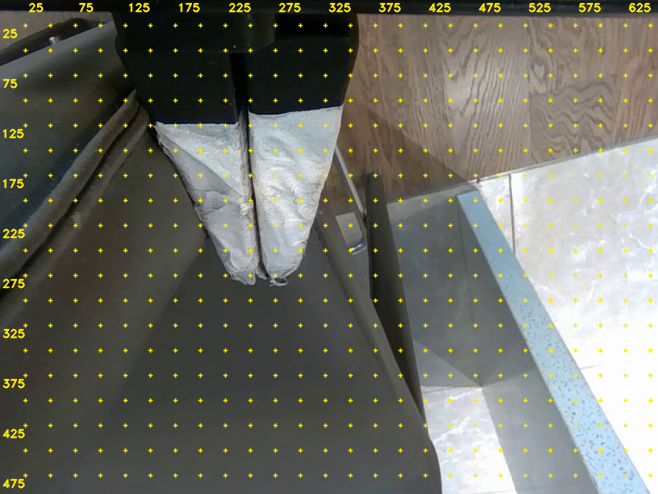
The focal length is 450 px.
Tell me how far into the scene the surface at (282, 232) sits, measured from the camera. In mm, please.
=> Estimated at 109 millimetres.
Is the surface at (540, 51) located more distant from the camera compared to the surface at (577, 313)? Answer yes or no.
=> No.
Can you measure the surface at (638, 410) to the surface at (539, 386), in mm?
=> Looks like 962 millimetres.
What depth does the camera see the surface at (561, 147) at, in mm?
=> That's 813 millimetres.
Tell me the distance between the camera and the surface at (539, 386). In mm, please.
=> About 548 millimetres from the camera.
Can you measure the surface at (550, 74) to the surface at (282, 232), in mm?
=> Around 786 millimetres, point to point.
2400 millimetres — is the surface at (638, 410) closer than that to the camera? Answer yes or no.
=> Yes.
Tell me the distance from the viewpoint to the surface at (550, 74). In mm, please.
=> 742 millimetres, roughly.
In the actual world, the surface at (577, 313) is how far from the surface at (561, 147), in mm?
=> It comes to 434 millimetres.
